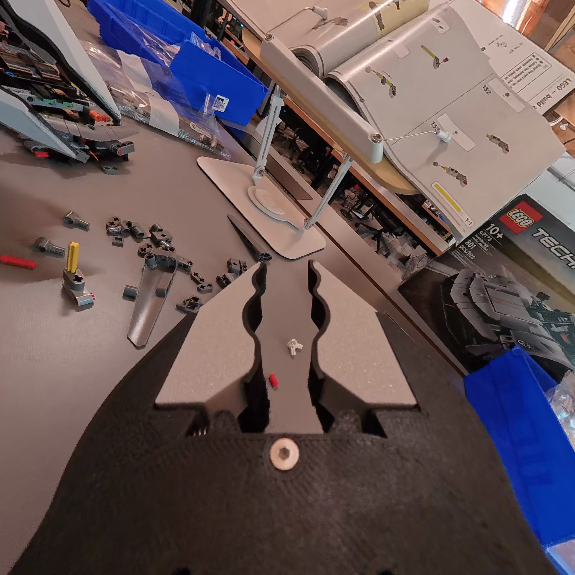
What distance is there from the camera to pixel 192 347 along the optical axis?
7.8cm

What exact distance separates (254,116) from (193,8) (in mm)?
353

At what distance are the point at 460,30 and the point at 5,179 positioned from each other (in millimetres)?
497

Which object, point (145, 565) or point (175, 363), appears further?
point (175, 363)

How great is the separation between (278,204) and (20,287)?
13.97 inches

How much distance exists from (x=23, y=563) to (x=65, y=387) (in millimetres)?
120

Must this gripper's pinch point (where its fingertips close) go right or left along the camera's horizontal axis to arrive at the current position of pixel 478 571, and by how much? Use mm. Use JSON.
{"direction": "right", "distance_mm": 28}

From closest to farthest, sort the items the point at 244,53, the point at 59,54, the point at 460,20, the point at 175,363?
the point at 175,363 < the point at 59,54 < the point at 460,20 < the point at 244,53

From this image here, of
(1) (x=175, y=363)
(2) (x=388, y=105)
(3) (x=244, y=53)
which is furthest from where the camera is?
(3) (x=244, y=53)

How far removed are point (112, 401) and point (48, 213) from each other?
204 millimetres

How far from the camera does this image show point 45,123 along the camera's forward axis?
134mm

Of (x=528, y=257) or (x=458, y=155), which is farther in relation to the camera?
(x=528, y=257)

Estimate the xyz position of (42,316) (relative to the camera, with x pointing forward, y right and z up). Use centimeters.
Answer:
(14.4, -14.6, -1.7)

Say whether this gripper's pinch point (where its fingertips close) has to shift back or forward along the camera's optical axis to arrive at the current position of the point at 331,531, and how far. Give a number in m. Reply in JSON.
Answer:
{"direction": "back", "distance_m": 0.112}

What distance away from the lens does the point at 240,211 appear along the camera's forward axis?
1.154 feet

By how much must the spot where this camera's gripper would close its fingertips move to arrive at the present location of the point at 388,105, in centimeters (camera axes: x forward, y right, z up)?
(12.2, 11.4, 19.2)

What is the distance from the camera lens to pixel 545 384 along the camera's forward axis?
1.274 ft

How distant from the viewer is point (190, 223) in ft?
0.901

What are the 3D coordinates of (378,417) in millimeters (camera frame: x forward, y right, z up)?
(60, 23, -33)

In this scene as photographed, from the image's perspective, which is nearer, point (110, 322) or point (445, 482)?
point (445, 482)

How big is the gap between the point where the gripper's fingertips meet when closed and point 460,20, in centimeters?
40.4

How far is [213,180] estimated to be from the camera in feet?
1.189

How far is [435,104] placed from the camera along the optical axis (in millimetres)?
284

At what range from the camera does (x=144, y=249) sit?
0.213 metres

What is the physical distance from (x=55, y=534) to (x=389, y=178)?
12.86 inches

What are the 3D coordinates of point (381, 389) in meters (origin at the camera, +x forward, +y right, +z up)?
(0.066, 0.026, -0.028)

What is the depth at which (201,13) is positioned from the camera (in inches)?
31.42
